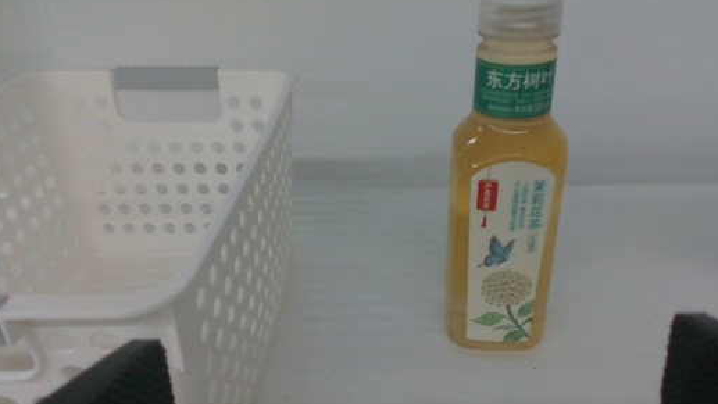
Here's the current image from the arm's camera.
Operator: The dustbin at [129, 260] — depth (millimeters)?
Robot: 482 millimeters.
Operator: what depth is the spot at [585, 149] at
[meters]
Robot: 0.611 meters.
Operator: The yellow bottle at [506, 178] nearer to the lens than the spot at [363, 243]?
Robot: Yep.
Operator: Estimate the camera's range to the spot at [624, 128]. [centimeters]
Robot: 59.6 centimeters.
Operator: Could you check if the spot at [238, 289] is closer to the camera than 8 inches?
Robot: Nope.
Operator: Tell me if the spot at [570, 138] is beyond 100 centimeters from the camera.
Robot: Nope.
